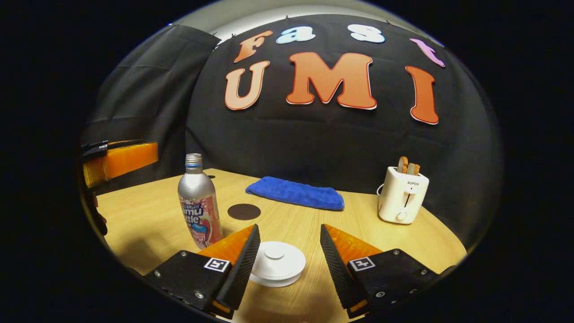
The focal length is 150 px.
> I'd like to know the distance between pixel 367,239 and the lid near 277,263. (Unit: m)
About 0.243 m, straight-line.
> Which one is less deep in the scene, the lid near 277,263 or pixel 367,239?
Looks like the lid near 277,263.
> How far off is pixel 258,217 from pixel 298,238 (m)?
~0.135 m
> From the camera, how far is pixel 372,253 (m)?
Its depth is about 0.074 m.
> What depth does the camera see pixel 218,228 at (m)?
Maybe 0.199 m.
> Where along the depth axis is pixel 203,124, counting from the camera (m)?
Depth: 0.774 m.
> Compare the depth of pixel 298,238 and pixel 180,126; which is closer to the camera?
Pixel 298,238, it seems.
